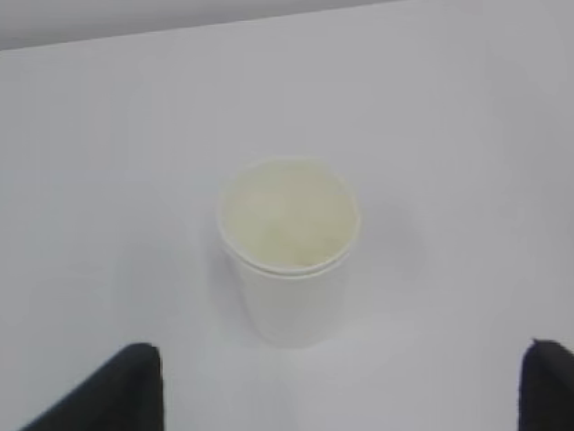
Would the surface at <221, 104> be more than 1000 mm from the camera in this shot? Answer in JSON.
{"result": false}
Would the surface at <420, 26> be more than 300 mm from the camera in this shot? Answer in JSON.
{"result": true}
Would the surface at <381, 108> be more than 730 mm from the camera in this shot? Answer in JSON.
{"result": false}
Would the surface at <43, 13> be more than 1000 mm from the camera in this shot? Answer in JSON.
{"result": false}
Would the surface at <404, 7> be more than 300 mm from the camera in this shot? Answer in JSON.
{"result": true}
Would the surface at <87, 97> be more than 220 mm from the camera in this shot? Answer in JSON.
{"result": true}
